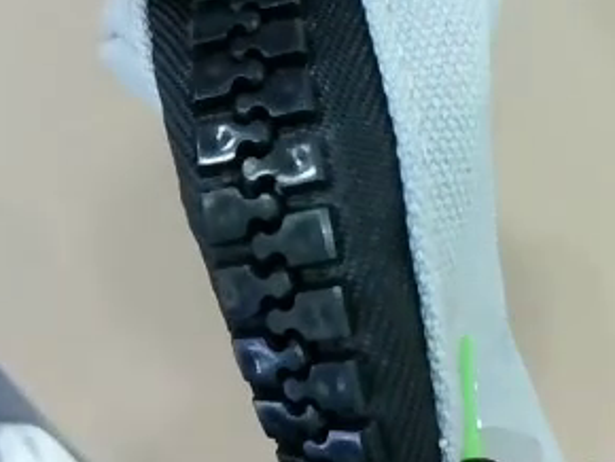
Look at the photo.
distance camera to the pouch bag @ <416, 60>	8.5 cm.
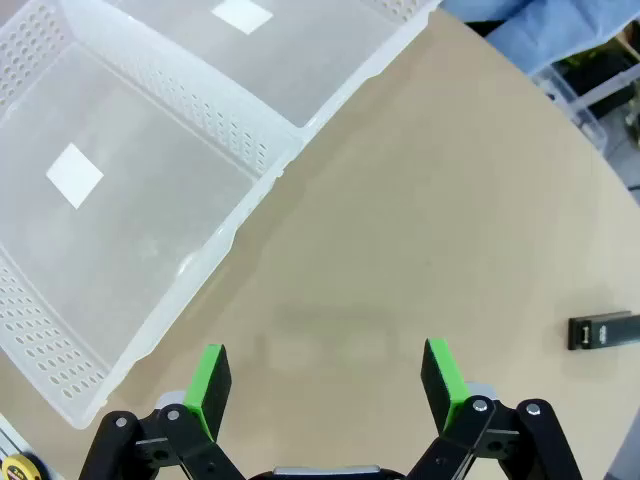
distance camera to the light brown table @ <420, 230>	28.3 cm.
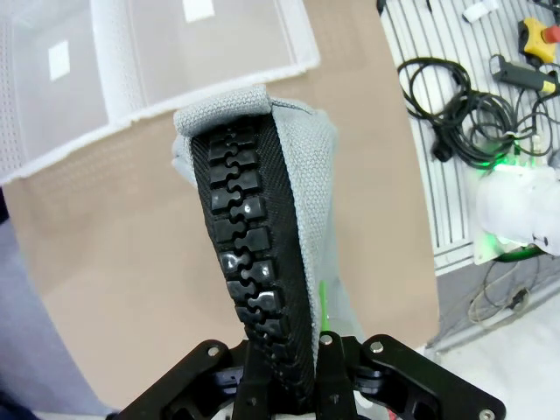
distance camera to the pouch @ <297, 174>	8.5 cm.
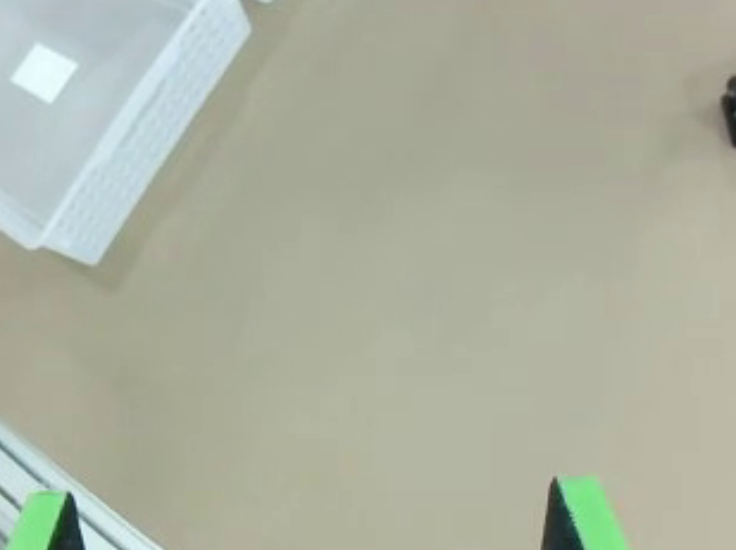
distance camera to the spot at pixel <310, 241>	51.2 cm.
